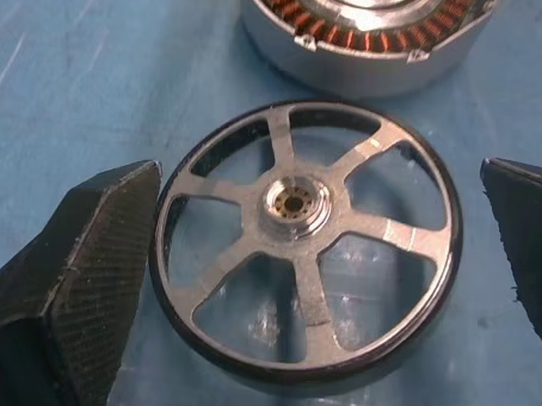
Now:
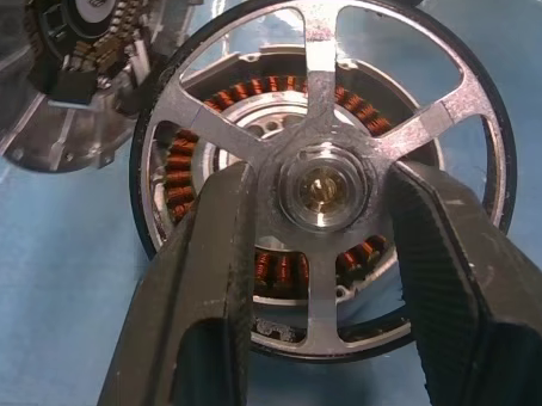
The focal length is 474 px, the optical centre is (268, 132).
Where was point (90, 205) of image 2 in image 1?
[186, 3]
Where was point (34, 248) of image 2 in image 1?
[141, 30]
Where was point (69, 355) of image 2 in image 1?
[172, 105]
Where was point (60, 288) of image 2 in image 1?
[163, 59]
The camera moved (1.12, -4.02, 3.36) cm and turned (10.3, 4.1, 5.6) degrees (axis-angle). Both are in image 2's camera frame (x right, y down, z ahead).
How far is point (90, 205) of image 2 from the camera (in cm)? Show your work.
Match in image 1: (186, 3)
Lens distortion: small
Corrected for the turn = (186, 3) rotated by (-10.3, -4.1, -5.6) degrees = (146, 100)
Parallax in y = 100 - 205 = -105 px
Pixels from centre = 100 - 132 = -32 px
Depth = (focal length · move down - pixels from centre · move ahead) / parallax = (474 · (-4.02) - (-32) · 3.36) / (-105) = (-1905.48 - (-107.52)) / (-105) = -1797.96 / (-105) = 17.1 cm
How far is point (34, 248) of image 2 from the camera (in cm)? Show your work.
Match in image 1: (141, 30)
Lens distortion: small
Corrected for the turn = (141, 30) rotated by (-10.3, -4.1, -5.6) degrees = (101, 130)
Parallax in y = 130 - 248 = -118 px
Pixels from centre = 130 - 132 = -2 px
Depth = (focal length · move down - pixels from centre · move ahead) / parallax = (474 · (-4.02) - (-2) · 3.36) / (-118) = (-1905.48 - (-6.72)) / (-118) = -1898.76 / (-118) = 16.1 cm
